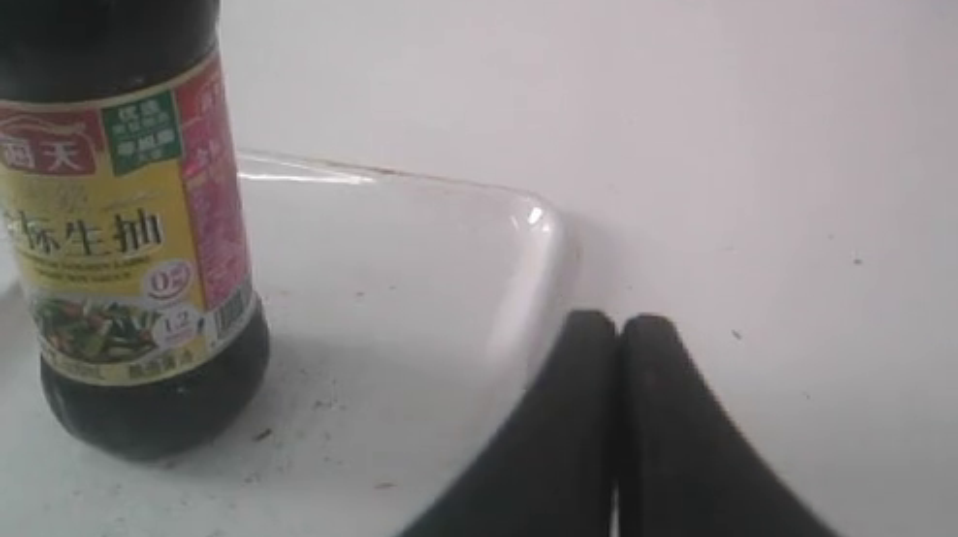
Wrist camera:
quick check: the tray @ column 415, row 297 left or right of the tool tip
Left.
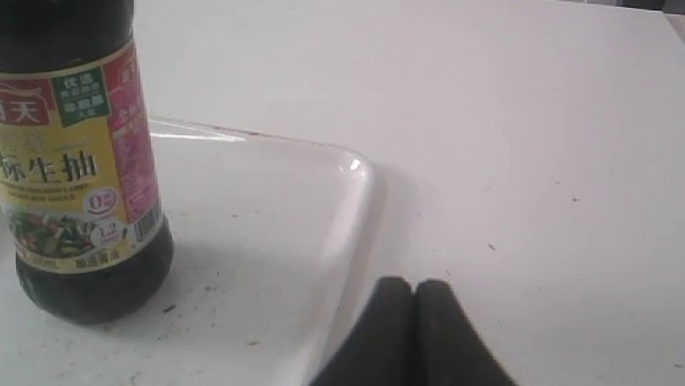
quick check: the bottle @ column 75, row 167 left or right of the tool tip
Left.
